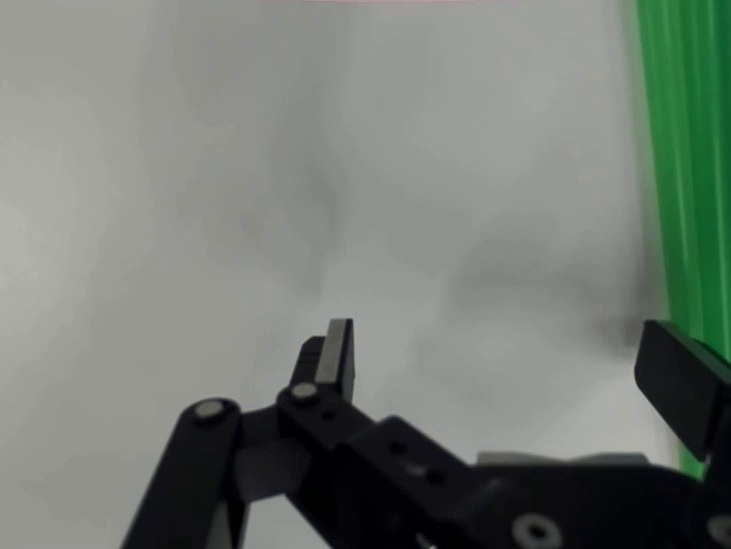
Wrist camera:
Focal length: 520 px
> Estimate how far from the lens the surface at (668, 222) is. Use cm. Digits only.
14.0
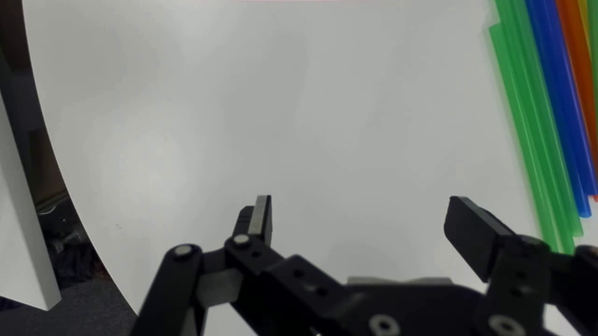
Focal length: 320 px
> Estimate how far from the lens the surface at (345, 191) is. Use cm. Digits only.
30.9
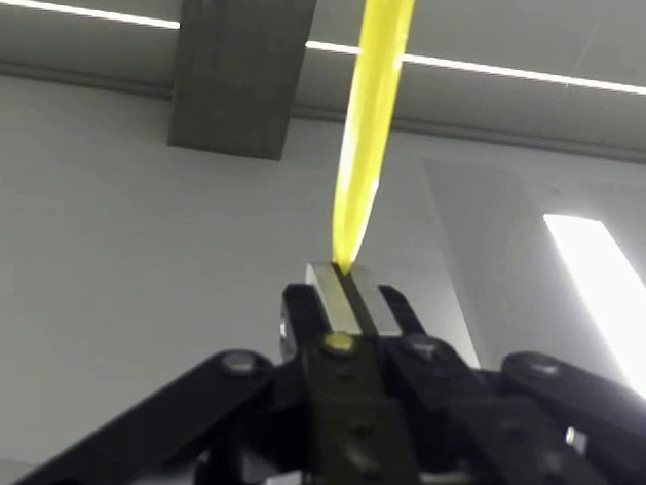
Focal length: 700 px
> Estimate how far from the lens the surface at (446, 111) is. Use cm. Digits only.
388.6
